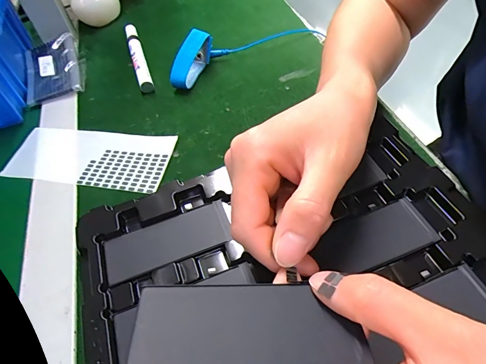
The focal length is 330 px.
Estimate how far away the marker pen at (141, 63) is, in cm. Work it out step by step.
Opposite edges: (127, 24), (148, 93)
Actual size across the view: about 8.8 cm
Size in pixels = sqrt((148 - 127)^2 + (93 - 24)^2) = 72 px
Distance from the camera = focal length * actual size / size in pixels = 330 * 8.8 / 72 = 40.3 cm
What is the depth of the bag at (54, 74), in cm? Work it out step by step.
Opposite edges: (70, 33), (27, 106)
Actual size across the view: about 10.1 cm
Size in pixels = sqrt((70 - 27)^2 + (106 - 33)^2) = 85 px
Distance from the camera = focal length * actual size / size in pixels = 330 * 10.1 / 85 = 39.2 cm
